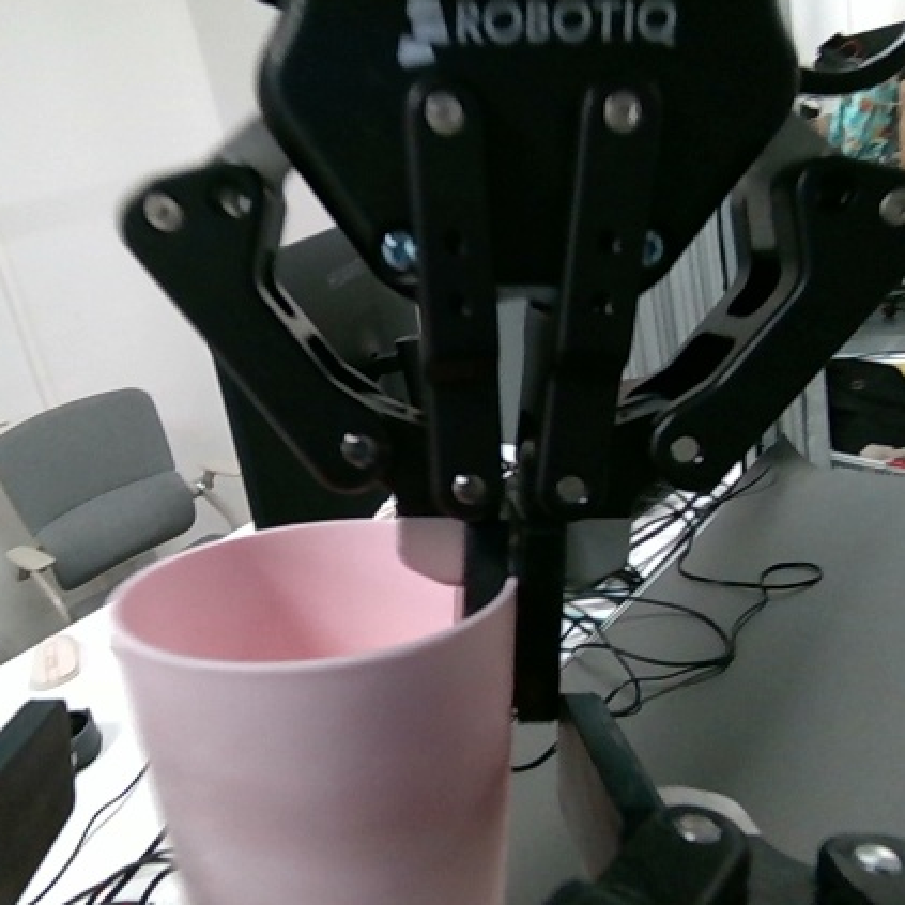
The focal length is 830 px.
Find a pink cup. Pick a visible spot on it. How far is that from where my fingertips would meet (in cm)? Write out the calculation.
Where the fingertips would meet: pixel (316, 748), depth ≈ 16.4 cm
Pink cup: pixel (321, 713), depth ≈ 11.5 cm
Forward = object depth - fingertip depth = 11.5 - 16.4 = -4.9 cm
Right of the fingertips ≈ 0.4 cm
Down from the fingertips ≈ -2.4 cm
Straight-line distance = √(forward² + right² + down²) = √((-4.9)² + 0.4² + (-2.4)²) = 5.5 cm
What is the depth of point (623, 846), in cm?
10.9
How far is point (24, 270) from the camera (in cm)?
221.2
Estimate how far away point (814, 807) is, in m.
0.604
